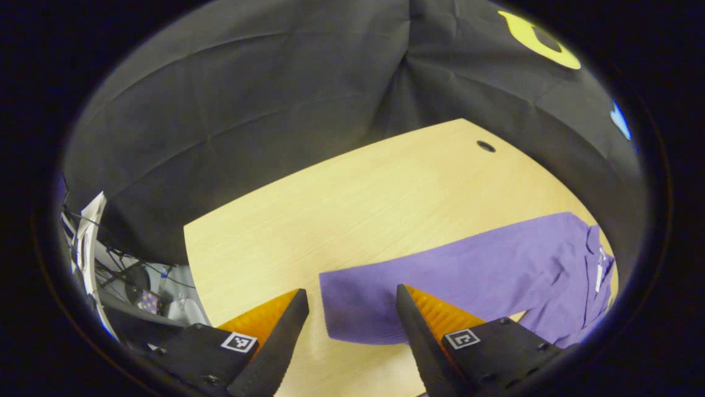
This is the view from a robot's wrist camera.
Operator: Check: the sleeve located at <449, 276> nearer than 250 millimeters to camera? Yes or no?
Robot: Yes
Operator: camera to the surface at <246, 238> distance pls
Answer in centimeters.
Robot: 23.2 centimeters.
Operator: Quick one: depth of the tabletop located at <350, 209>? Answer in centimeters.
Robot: It's about 27.1 centimeters away.
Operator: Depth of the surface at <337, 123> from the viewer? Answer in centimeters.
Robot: About 85.4 centimeters from the camera.
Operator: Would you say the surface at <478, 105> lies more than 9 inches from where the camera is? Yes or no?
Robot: Yes
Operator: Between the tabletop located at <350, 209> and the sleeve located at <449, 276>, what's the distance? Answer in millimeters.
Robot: 162 millimeters or so.
